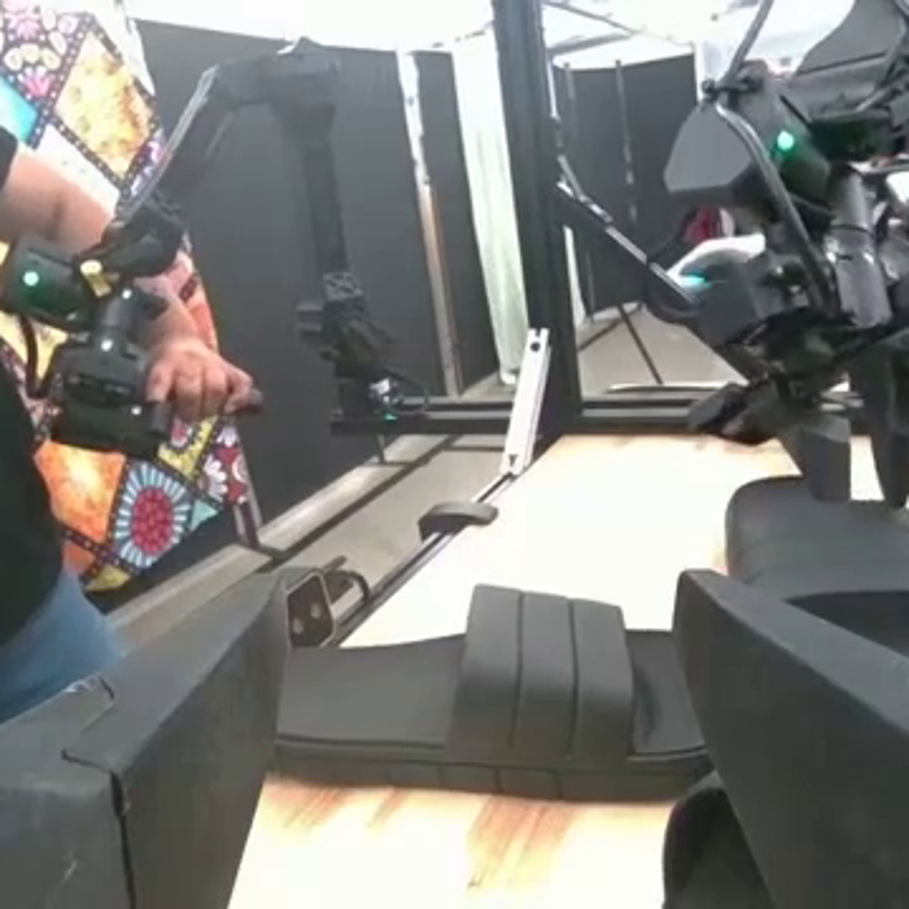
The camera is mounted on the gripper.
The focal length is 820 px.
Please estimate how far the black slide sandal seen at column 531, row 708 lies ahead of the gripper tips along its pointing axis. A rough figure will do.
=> I'd say 0.20 m.
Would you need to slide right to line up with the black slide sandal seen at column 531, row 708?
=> Yes.
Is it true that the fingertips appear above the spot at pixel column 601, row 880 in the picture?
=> Yes.
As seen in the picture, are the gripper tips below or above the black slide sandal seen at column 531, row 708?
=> In the picture, the gripper tips are above the black slide sandal seen at column 531, row 708.
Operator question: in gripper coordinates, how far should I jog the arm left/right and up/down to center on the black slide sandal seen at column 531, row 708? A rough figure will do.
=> It's 0.04 m right and 0.17 m down.
